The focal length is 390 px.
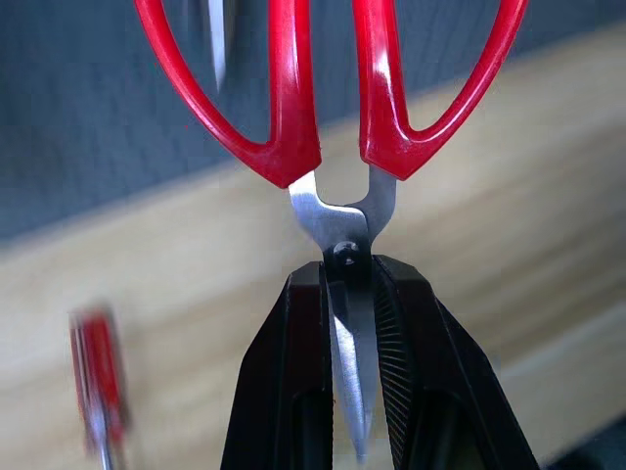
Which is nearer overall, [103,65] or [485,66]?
[485,66]

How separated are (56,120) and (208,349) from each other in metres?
0.19

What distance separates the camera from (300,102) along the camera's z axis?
0.08m

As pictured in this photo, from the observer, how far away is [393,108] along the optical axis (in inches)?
3.30

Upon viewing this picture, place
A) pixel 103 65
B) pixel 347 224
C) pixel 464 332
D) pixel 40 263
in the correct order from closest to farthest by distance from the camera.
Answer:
pixel 464 332 < pixel 347 224 < pixel 103 65 < pixel 40 263

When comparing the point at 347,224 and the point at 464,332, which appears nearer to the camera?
the point at 464,332

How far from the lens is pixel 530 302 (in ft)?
0.90

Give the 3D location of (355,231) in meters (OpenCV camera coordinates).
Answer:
(0.011, -0.001, 0.096)

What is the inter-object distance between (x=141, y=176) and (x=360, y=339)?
0.28m

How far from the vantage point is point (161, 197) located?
32.4 centimetres

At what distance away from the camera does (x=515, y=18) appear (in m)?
0.08

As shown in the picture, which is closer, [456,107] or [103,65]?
[456,107]

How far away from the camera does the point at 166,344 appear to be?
0.876 ft

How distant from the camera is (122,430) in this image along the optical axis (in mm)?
240

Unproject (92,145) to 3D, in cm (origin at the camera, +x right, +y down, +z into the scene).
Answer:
(-16.6, -6.9, 28.8)

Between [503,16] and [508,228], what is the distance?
255 millimetres

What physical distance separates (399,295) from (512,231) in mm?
266

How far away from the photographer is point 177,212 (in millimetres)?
318

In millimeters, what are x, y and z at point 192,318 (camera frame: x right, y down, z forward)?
(-86, 59, 276)

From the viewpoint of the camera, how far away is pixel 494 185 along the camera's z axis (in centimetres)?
32.6

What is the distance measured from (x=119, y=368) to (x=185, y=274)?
7.7cm

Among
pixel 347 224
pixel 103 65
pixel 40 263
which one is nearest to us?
pixel 347 224

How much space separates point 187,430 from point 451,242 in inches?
9.03
